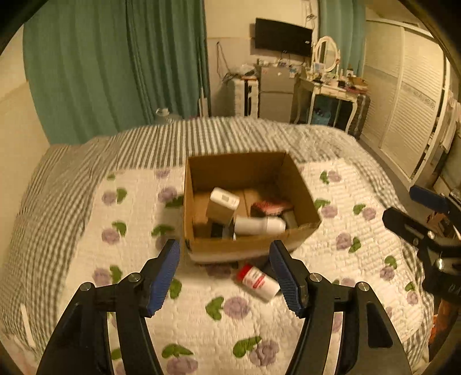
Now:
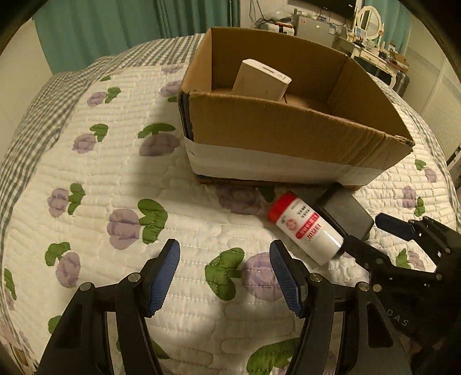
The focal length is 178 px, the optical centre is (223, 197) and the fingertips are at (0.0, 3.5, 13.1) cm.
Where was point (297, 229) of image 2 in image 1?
[252, 284]
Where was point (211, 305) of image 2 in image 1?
[211, 324]
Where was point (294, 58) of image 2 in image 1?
[246, 166]
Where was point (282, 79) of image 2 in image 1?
[233, 205]
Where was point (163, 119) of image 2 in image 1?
[165, 222]
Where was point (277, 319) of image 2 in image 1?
[245, 327]
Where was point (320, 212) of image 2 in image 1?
[266, 272]
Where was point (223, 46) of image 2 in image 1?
[198, 171]
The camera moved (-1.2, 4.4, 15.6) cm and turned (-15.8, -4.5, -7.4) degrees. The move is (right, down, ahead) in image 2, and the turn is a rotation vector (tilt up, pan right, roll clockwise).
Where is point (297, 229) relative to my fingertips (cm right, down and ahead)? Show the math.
Same point in image 1: (252, 284)
Lens distortion: too large to triangulate
Depth by eye ≈ 14.8 cm
Right of the camera ≈ 6.6 cm
Down from the camera ≈ 2.9 cm
Offset = (right, down, depth) − fingertips = (6.6, 2.9, 14.8) − (0.0, 3.5, 13.1) = (6.6, -0.6, 1.7) cm
Between the fingers? no
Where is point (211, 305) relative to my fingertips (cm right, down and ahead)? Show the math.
Same point in image 1: (211, 324)
Lens distortion: too large to triangulate
Depth by eye ≈ 12.1 cm
Right of the camera ≈ -0.9 cm
Down from the camera ≈ 8.4 cm
Offset = (right, down, depth) − fingertips = (-0.9, 8.4, 12.1) − (0.0, 3.5, 13.1) = (-0.9, 4.9, -1.0) cm
Between the fingers? no
